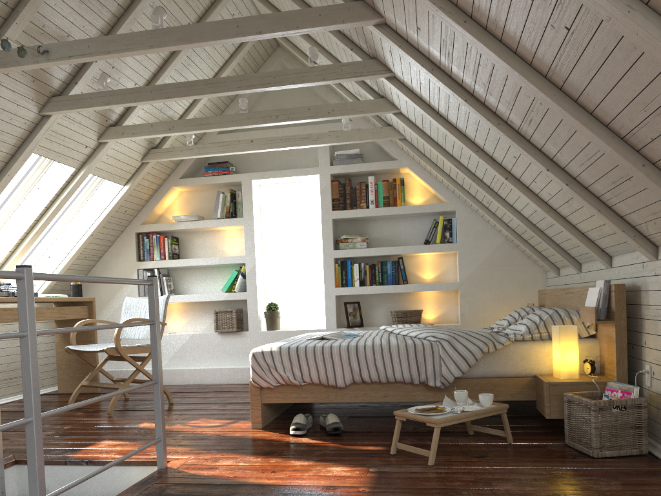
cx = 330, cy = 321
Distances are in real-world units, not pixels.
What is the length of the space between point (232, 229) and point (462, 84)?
3.18 m

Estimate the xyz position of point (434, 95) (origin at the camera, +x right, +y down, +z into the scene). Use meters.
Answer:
(0.51, -1.12, 2.81)

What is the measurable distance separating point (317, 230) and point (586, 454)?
3340mm

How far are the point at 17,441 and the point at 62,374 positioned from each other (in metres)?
1.85

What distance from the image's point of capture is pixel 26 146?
3.46m

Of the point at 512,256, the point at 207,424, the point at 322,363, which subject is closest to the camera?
the point at 322,363

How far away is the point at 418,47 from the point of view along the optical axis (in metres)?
2.41

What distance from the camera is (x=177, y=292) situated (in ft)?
17.5

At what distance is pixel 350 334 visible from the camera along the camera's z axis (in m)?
3.45

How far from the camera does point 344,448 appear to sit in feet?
8.65

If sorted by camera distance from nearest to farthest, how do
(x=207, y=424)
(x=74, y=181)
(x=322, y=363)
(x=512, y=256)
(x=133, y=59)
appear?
(x=322, y=363)
(x=207, y=424)
(x=133, y=59)
(x=74, y=181)
(x=512, y=256)

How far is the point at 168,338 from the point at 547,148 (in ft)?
12.5

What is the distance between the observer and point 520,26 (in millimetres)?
1647

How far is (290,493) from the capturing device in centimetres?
204

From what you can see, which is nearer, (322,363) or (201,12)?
(322,363)

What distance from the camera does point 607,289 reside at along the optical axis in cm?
260

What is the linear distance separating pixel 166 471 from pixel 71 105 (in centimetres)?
229

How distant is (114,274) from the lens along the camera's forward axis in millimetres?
5223

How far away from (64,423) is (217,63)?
9.40 ft

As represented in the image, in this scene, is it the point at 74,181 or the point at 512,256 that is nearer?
the point at 74,181

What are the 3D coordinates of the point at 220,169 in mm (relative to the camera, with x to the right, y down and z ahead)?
(-970, -1342, 5003)

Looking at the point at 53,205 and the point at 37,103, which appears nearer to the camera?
the point at 37,103

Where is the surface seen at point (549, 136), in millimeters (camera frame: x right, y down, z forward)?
(838, -710, 2177)
